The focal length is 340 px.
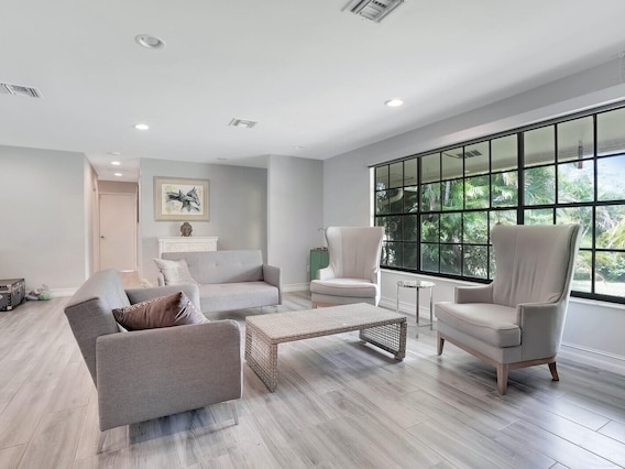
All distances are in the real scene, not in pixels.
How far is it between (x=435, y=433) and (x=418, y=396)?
0.39 meters

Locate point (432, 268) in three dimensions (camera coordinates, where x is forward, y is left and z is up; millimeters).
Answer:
(4124, -1482, -411)

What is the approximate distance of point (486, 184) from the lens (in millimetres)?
3525

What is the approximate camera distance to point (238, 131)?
14.2 feet

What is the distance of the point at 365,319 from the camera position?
105 inches

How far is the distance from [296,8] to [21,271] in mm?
5736

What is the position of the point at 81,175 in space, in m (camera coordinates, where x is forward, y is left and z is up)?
(5.52, 3.72, 0.95)

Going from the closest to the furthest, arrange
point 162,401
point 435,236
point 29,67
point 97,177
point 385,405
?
point 162,401 → point 385,405 → point 29,67 → point 435,236 → point 97,177

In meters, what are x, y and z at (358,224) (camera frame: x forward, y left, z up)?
(5.27, -0.72, 0.16)

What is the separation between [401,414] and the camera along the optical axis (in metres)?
1.96

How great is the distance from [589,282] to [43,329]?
528 centimetres

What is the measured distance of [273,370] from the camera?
88.4 inches

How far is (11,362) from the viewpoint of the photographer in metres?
2.75

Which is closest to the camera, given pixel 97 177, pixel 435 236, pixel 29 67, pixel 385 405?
pixel 385 405

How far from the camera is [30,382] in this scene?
94.5 inches

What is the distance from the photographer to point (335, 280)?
13.4 ft

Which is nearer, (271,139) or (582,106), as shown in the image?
(582,106)

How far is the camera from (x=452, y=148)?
12.5 ft

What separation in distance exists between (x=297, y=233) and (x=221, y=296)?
8.26 feet

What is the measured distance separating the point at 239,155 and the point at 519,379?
4.93 meters

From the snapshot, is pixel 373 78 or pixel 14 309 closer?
pixel 373 78

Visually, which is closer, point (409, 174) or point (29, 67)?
point (29, 67)

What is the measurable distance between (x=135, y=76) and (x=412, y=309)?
3.84m
